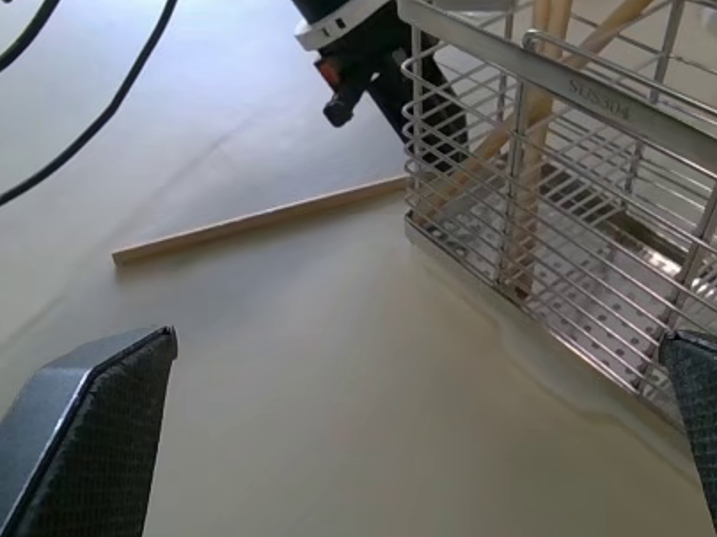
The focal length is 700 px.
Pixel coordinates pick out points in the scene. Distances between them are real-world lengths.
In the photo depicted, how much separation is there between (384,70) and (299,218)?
0.301ft

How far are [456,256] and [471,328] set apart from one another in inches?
1.50

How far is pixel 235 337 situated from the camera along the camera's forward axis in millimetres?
335

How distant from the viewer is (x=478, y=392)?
30.4cm

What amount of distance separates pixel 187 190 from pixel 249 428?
0.175 metres

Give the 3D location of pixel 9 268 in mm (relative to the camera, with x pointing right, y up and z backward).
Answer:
(-195, 0, -377)

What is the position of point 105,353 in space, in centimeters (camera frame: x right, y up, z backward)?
(-3.1, -1.0, -8.3)

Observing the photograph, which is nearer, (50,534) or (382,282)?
(50,534)

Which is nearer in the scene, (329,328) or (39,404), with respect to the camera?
(39,404)

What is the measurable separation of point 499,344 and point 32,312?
23.7 centimetres

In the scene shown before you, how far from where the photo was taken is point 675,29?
269 mm

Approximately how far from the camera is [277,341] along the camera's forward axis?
332 mm

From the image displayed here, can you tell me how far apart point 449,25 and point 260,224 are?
0.557 ft

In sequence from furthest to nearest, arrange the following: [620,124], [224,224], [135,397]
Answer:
[224,224] → [620,124] → [135,397]

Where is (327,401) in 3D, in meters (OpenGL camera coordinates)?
(-0.014, -0.059, -0.305)

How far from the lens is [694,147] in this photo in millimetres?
192

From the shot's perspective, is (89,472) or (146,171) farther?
(146,171)

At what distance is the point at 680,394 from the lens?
0.332 feet

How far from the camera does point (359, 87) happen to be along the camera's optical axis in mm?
374

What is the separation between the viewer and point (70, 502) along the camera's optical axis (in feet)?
0.208

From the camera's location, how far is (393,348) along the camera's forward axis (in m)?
0.324

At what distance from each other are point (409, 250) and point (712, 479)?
0.281m

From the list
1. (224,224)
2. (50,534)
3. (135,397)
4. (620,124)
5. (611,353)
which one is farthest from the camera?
(224,224)
